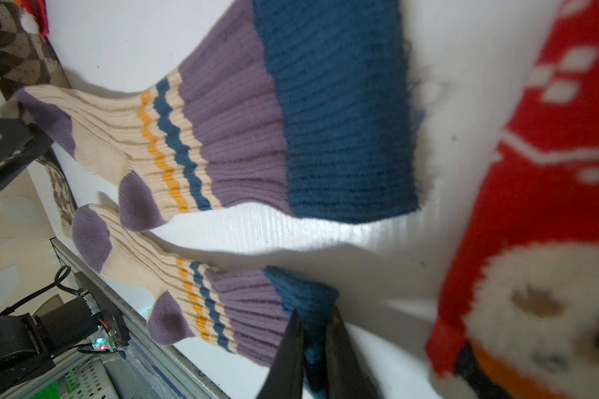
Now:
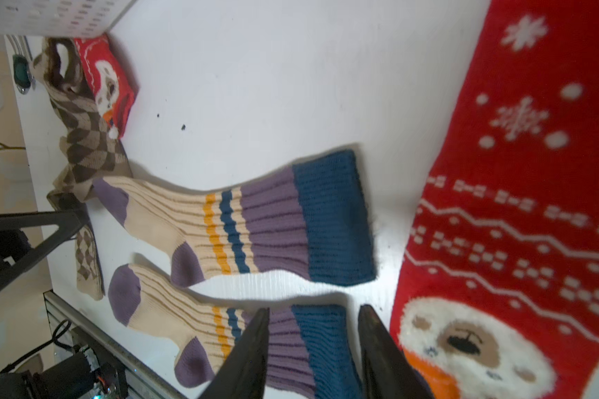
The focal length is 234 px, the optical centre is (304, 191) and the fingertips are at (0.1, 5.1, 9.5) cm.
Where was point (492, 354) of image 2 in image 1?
out of view
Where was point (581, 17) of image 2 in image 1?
out of view
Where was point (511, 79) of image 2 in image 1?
out of view
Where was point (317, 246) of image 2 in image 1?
[302, 150]
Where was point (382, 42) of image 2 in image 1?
out of view
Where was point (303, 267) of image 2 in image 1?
[279, 191]
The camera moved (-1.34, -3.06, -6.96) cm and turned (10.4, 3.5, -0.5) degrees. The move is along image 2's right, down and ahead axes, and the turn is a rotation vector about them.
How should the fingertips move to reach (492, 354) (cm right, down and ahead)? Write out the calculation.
In image 1: out of view, so can't triangulate
Estimated depth: about 10.4 cm
Right of the camera: about 8.4 cm
Down from the camera: about 6.8 cm
Offset = (right, down, depth) - fingertips = (8.4, 6.8, 10.4) - (0.1, 5.1, 9.5) = (8.3, 1.7, 0.9) cm
Between the fingers? no
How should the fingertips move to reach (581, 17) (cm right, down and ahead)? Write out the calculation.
In image 1: out of view, so can't triangulate
Estimated depth: about 8.2 cm
Right of the camera: about 9.8 cm
Down from the camera: about -5.7 cm
Offset = (right, down, depth) - fingertips = (9.8, -5.7, 8.2) - (0.1, 5.1, 9.5) = (9.7, -10.8, -1.3) cm
Between the fingers? no
